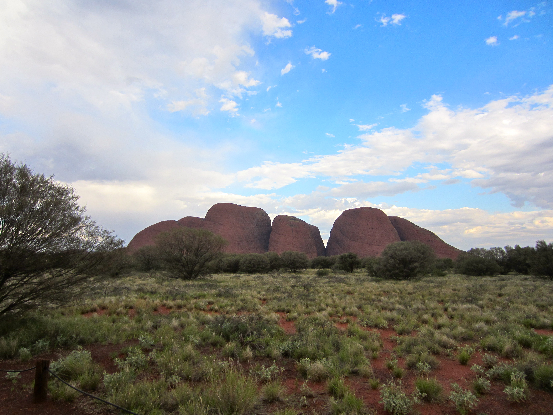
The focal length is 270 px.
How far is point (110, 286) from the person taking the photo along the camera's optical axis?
53.6 feet

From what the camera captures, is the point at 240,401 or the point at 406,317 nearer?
the point at 240,401

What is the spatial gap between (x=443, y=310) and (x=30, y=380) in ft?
39.7

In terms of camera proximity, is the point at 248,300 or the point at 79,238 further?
the point at 248,300

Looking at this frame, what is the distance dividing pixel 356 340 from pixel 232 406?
4.13 meters

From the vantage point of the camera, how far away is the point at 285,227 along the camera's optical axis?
79.7m

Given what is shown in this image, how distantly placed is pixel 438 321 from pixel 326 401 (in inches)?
256

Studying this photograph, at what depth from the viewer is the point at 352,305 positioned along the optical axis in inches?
453

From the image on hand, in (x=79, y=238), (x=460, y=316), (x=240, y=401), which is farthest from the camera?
(x=460, y=316)

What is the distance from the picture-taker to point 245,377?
4.19 metres

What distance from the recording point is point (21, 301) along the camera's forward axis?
240 inches

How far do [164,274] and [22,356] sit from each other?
23223 mm

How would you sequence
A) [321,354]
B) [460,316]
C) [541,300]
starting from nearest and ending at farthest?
[321,354]
[460,316]
[541,300]

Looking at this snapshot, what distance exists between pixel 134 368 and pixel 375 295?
499 inches

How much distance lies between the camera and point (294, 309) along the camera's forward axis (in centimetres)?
1045

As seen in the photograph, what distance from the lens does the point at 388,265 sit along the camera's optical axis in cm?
2533

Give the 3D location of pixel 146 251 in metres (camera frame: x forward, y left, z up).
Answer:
(35.19, 17.15, -5.81)

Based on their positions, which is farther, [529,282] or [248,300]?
[529,282]

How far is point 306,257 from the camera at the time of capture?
138ft

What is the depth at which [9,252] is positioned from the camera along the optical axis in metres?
5.47

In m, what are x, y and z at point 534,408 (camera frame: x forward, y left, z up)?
(3.71, -3.58, -2.78)

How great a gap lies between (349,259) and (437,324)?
3260cm

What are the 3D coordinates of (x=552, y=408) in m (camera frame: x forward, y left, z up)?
(3.70, -3.82, -2.77)
